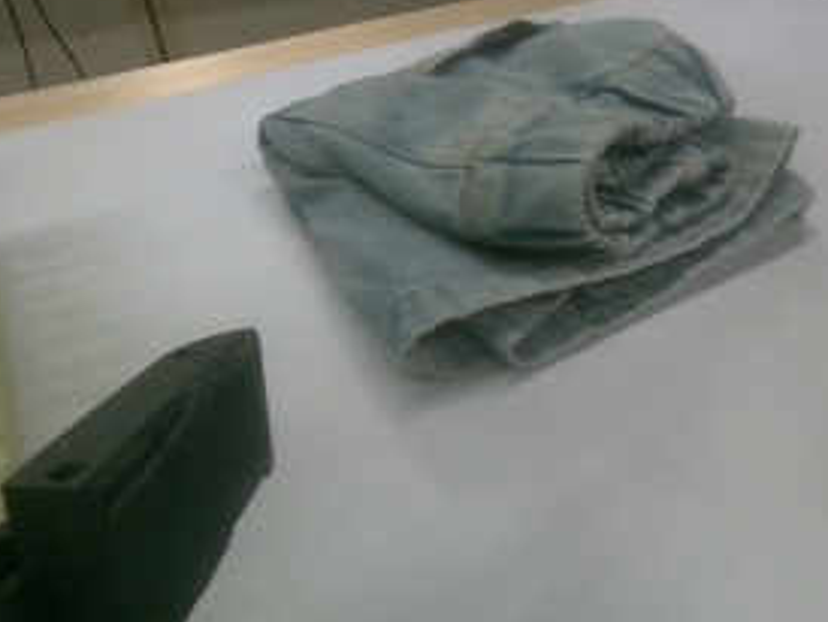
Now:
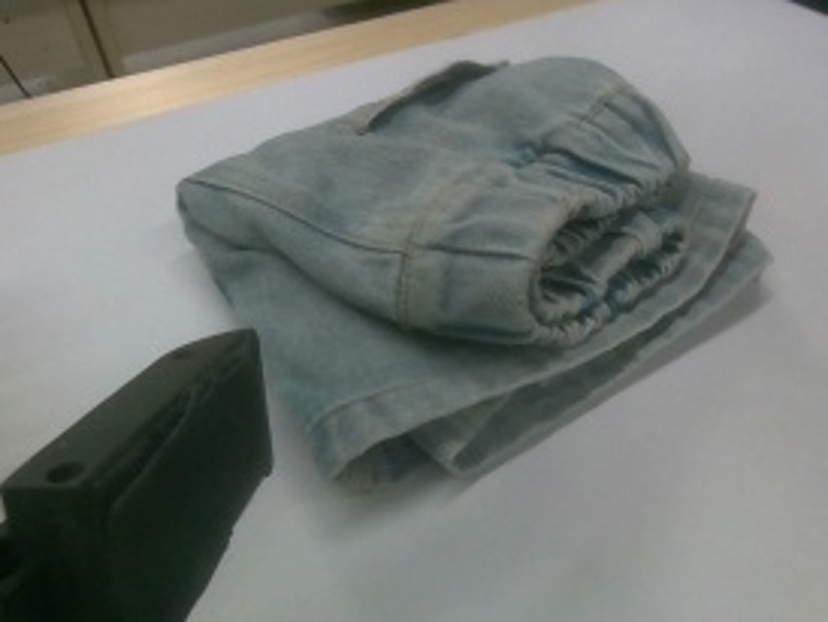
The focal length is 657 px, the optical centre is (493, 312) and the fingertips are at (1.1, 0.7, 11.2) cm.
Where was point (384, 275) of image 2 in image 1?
[450, 187]
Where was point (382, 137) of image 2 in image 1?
[446, 78]
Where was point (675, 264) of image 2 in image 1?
[720, 194]
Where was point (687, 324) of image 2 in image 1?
[732, 250]
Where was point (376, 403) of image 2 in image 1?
[443, 290]
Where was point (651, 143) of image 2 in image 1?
[697, 85]
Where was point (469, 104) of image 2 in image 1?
[526, 55]
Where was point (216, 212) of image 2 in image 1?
[295, 143]
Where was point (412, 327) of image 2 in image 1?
[475, 236]
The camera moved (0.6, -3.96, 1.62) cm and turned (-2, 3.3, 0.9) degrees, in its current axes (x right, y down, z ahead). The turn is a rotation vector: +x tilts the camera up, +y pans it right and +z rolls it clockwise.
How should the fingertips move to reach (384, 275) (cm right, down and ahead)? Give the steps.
In image 1: (450, 187)
Lens distortion: small
With the camera's turn undone = (450, 187) rotated by (2, -3.3, -0.9) degrees = (409, 163)
Disparity in y = 163 - 275 = -112 px
Pixels from centre = 163 - 312 = -149 px
Depth = (focal length × move down - pixels from centre × move ahead) / disparity = (657 × (-3.96) - (-149) × 1.62) / (-112) = (-2601.72 - (-241.38)) / (-112) = -2360.34 / (-112) = 21.1 cm
Right of the camera = (x - centre x) × depth / focal length = (384 - 493) × 21.1 / 657 = -3.5 cm
Down from the camera = (y - centre y) × depth / focal length = (275 - 312) × 21.1 / 657 = -1.2 cm
From the fingertips = (right, down, depth) - fingertips = (-3.5, -1.2, 21.1) - (1.1, 0.7, 11.2) = (-4.6, -1.9, 9.9) cm
Between the fingers? no
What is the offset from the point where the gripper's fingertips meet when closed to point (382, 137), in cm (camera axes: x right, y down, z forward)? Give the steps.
In image 1: (446, 78)
Lens distortion: small
With the camera's turn undone = (446, 78) rotated by (2, -3.3, -0.9) degrees = (403, 51)
Disparity in y = 51 - 137 = -86 px
Pixels from centre = 51 - 312 = -261 px
Depth = (focal length × move down - pixels from centre × move ahead) / disparity = (657 × (-3.96) - (-261) × 1.62) / (-86) = (-2601.72 - (-422.82)) / (-86) = -2178.9 / (-86) = 25.3 cm
Right of the camera = (x - centre x) × depth / focal length = (382 - 493) × 25.3 / 657 = -4.3 cm
Down from the camera = (y - centre y) × depth / focal length = (137 - 312) × 25.3 / 657 = -6.7 cm
From the fingertips = (right, down, depth) - fingertips = (-4.3, -6.7, 25.3) - (1.1, 0.7, 11.2) = (-5.4, -7.4, 14.1) cm
Between the fingers? no
